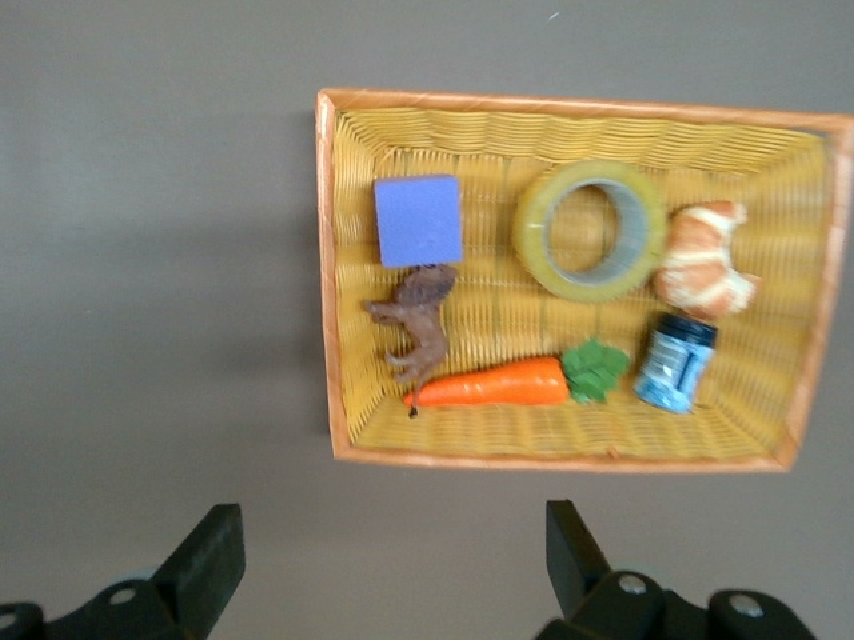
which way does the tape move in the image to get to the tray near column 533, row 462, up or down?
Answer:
Down.
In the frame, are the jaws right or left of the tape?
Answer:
Left.
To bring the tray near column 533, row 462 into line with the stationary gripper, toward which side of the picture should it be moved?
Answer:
Left.
